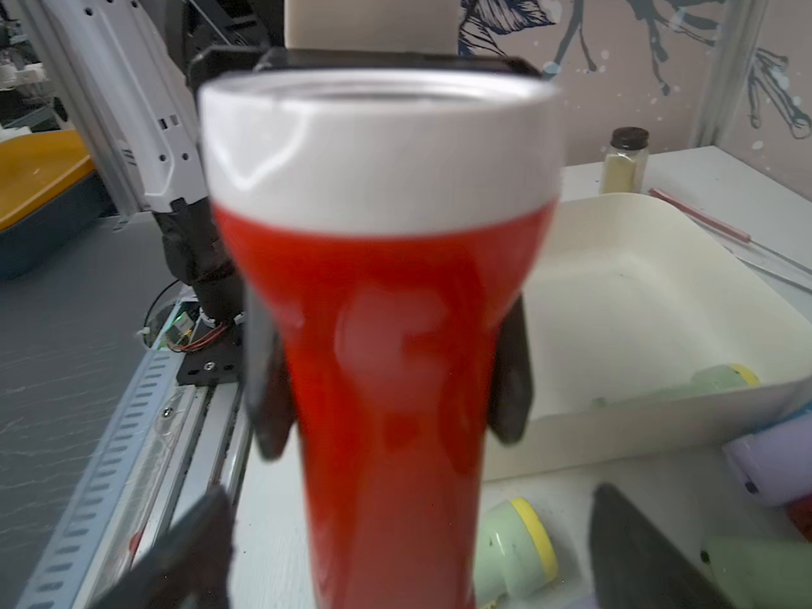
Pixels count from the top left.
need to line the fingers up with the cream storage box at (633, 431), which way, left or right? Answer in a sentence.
Horizontally, the cream storage box at (633, 431) is offset from the gripper to the right.
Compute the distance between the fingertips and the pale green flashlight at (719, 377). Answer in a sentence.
The Euclidean distance from the gripper fingertips to the pale green flashlight at (719, 377) is 330 mm.
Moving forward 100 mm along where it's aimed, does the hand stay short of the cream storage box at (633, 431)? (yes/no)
Yes.
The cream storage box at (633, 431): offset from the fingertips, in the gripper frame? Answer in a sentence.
Using the gripper's own axes, the move from the fingertips to the cream storage box at (633, 431) is 150 mm right, 143 mm down and 155 mm forward.
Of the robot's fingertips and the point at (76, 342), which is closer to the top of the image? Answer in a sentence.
The point at (76, 342) is closer to the top edge than the robot's fingertips.
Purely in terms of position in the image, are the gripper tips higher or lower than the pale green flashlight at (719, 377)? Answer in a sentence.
In the image, the gripper tips appear lower than the pale green flashlight at (719, 377).
